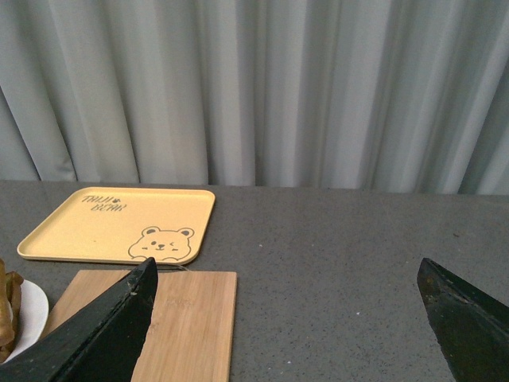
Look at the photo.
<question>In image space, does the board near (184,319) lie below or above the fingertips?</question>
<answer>In the photo, the board near (184,319) is below the fingertips.</answer>
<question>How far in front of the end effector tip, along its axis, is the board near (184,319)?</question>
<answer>Estimated 18.9cm.</answer>
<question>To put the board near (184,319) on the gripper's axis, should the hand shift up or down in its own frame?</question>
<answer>Go down.</answer>
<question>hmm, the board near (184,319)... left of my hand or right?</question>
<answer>Left, no doubt.</answer>
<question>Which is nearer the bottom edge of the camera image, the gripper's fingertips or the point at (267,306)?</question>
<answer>The point at (267,306) is closer to the bottom edge than the gripper's fingertips.</answer>
